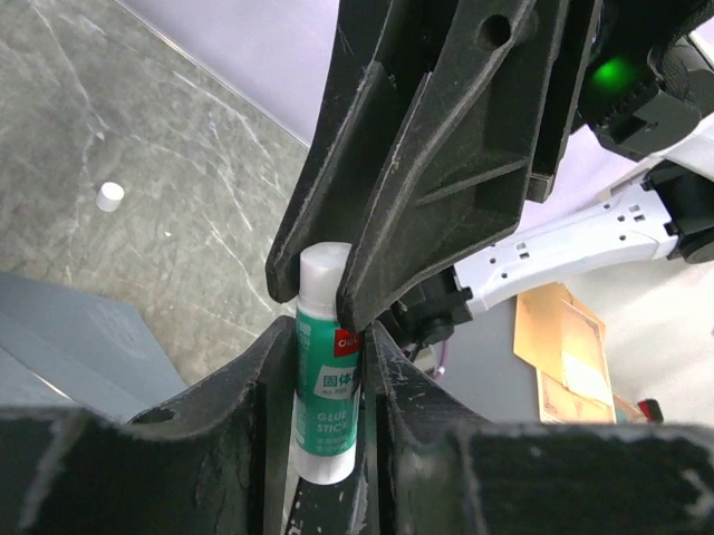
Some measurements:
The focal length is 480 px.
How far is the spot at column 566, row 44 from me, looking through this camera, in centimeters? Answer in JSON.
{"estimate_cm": 14.8}
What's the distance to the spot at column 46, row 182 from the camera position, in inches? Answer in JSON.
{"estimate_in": 16.7}
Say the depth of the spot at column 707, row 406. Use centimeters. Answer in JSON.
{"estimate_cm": 137.3}
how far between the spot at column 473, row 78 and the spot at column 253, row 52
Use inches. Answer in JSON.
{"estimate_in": 24.4}
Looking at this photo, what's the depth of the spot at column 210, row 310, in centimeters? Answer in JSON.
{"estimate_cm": 46.7}
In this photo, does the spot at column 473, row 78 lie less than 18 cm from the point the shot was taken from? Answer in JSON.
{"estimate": true}
